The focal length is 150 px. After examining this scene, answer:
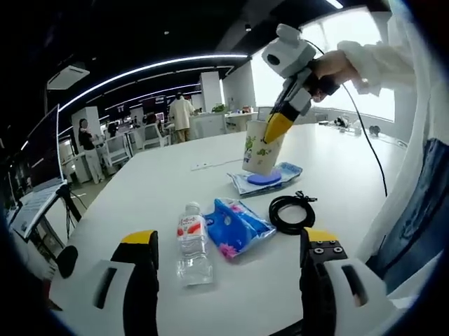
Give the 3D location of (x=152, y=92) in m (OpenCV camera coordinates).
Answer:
(-3.270, -3.132, 5.095)

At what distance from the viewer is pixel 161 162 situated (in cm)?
73.7

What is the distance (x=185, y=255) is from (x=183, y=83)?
6796mm

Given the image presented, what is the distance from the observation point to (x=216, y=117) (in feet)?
5.785

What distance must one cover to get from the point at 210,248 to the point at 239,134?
38.33 inches

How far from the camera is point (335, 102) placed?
188.0cm

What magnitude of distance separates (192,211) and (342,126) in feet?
5.441

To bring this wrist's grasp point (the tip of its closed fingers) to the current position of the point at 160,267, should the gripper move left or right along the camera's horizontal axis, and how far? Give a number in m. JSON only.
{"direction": "left", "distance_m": 0.118}

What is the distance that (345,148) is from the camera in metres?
0.614

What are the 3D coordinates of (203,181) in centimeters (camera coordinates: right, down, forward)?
(-8.6, 5.0, 48.4)

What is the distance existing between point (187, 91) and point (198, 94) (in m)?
0.520

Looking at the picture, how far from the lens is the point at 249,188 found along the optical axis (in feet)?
1.305

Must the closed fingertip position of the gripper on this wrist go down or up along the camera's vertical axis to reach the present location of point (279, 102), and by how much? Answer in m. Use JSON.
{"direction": "up", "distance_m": 0.155}

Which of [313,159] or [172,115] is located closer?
[313,159]

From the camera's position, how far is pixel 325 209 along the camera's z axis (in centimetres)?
28.2

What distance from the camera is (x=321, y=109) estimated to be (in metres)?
2.191

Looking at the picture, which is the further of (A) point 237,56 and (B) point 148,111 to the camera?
(A) point 237,56

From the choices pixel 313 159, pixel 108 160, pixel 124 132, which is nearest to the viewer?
pixel 313 159

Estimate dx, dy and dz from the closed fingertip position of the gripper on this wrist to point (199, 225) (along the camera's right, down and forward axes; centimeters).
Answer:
(-4.7, 4.6, 10.4)

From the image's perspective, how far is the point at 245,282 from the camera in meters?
0.169

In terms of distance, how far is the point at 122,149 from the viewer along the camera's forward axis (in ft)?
8.035

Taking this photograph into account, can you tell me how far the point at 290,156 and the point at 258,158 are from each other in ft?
1.450

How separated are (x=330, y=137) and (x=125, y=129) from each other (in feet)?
12.440

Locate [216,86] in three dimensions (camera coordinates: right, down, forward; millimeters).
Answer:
(-527, -3300, 5511)

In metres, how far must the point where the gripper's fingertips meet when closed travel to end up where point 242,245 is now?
0.129

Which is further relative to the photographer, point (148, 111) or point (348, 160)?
point (148, 111)

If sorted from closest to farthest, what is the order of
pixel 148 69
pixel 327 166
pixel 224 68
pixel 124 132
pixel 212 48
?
1. pixel 327 166
2. pixel 124 132
3. pixel 212 48
4. pixel 148 69
5. pixel 224 68
